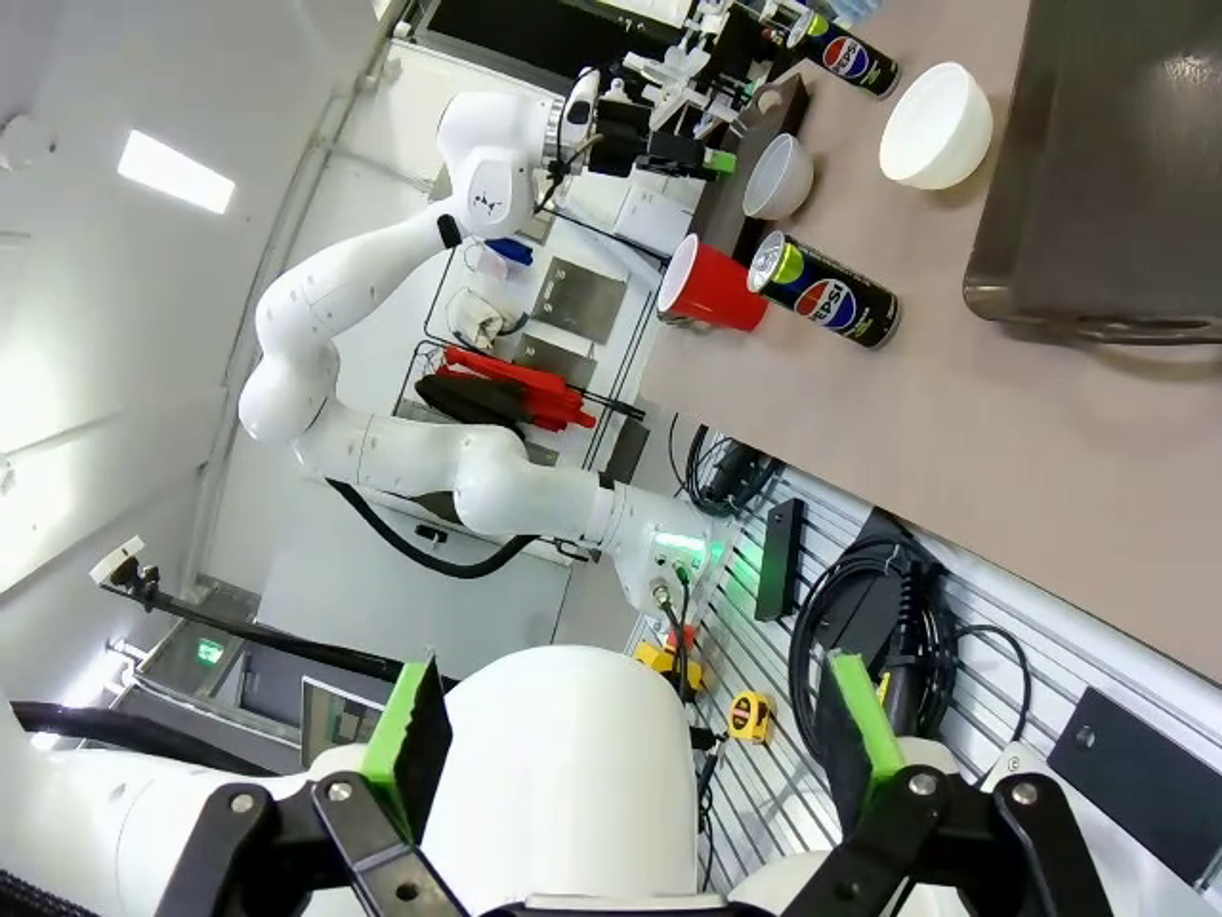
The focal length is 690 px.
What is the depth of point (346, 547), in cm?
465.0
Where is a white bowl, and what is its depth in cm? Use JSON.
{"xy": [940, 128], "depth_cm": 42.3}
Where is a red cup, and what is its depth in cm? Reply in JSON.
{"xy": [707, 281], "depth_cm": 75.4}
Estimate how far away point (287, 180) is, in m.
3.680
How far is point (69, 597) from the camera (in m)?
2.509
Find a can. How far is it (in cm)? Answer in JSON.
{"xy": [799, 277], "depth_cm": 47.7}
